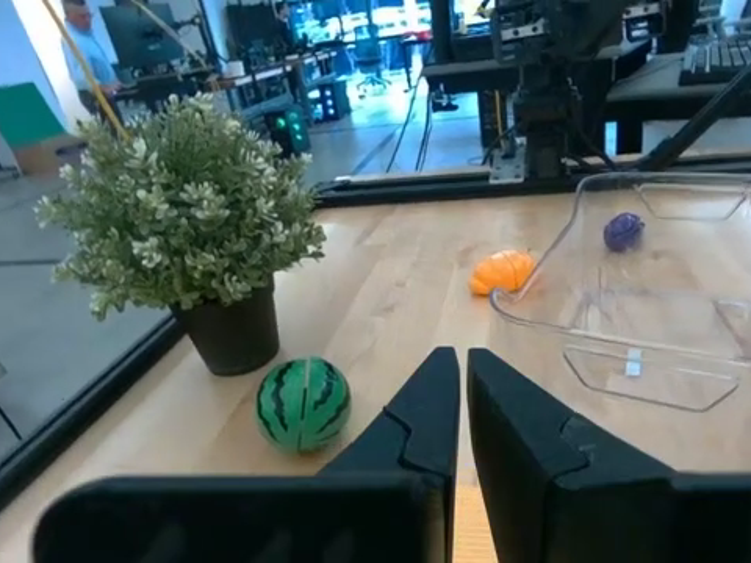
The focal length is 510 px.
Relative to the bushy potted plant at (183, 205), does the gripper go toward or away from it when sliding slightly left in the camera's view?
toward
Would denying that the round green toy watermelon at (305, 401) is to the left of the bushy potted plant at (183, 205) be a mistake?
no
